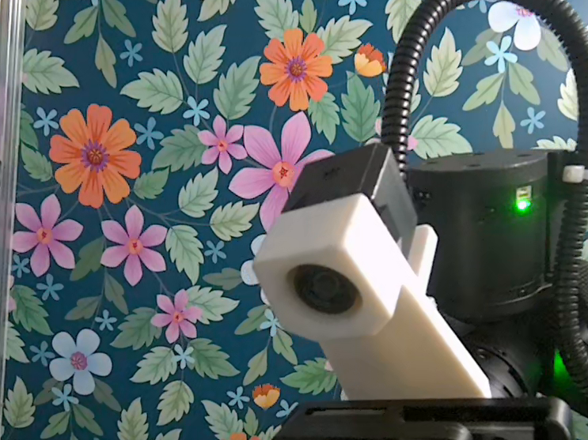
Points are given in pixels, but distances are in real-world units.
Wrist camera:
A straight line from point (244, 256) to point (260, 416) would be 8.4 in long.
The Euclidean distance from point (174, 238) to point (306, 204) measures 22.9 in.
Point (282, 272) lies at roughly 5.9 in from the camera.
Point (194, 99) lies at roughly 27.6 in from the camera.
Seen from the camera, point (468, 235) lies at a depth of 8.5 in.
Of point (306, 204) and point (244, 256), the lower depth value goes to point (306, 204).
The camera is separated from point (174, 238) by 28.0 in.
